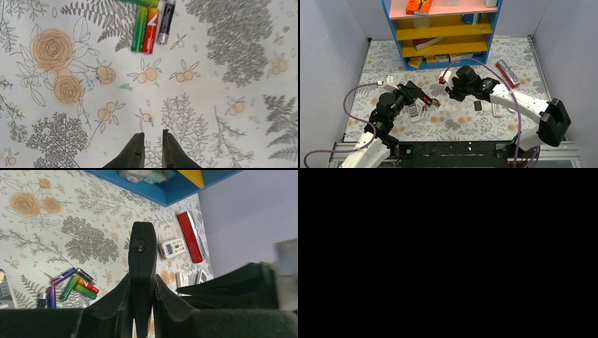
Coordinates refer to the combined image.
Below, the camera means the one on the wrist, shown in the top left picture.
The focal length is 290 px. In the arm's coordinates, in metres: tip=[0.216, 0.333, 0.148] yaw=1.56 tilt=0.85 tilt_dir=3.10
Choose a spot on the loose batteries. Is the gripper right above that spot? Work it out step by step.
Loose batteries: at (141, 16)
Where the gripper would land: (149, 118)
Error right in the picture ≈ -0.008 m
Error up in the picture ≈ 0.097 m
Picture right, in the arm's axes = (cos(yaw), sin(yaw)) = (cos(1.56), sin(1.56)) = (0.011, 1.000)
Picture up, in the arm's axes = (-sin(yaw), cos(yaw)) = (-1.000, 0.011)
Move = error right * picture right + error up * picture up = -0.008 * (0.011, 1.000) + 0.097 * (-1.000, 0.011) = (-0.097, -0.007) m
Target = tip + move = (0.216, 0.333) + (-0.097, -0.007) = (0.119, 0.326) m
Length of the move = sqrt((-0.097)^2 + (-0.007)^2) = 0.097 m
Lined up (within 0.02 m)? 0.097 >= 0.02, so no
